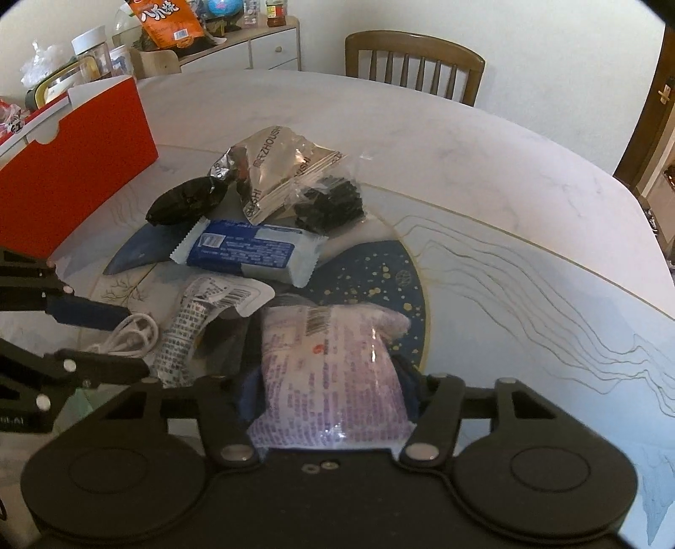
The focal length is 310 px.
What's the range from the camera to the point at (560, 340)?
Around 0.170 m.
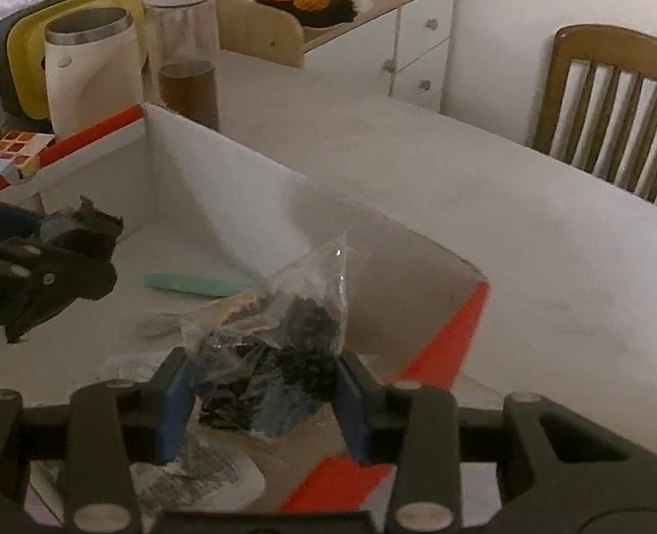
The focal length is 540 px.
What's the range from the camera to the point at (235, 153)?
Around 0.336 m.
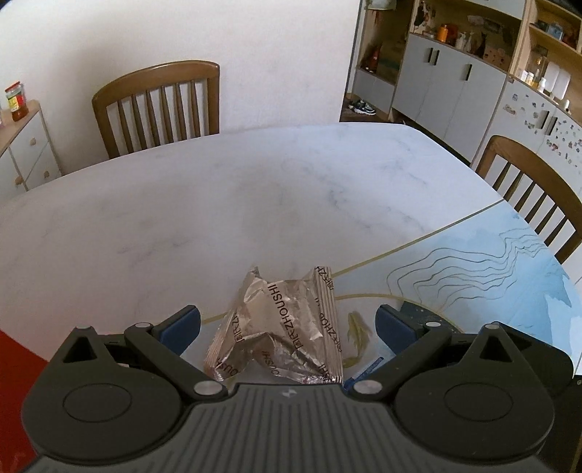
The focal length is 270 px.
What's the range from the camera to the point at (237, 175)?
Around 0.333 m.
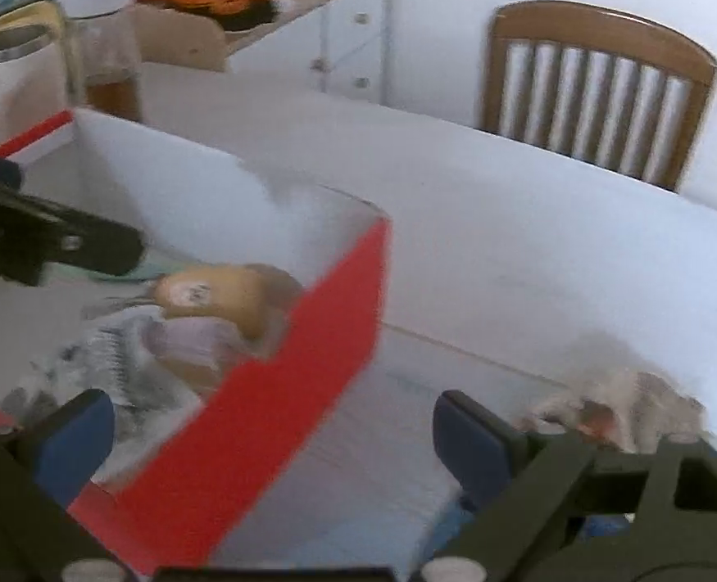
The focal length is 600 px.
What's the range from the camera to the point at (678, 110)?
Around 1.018 m.
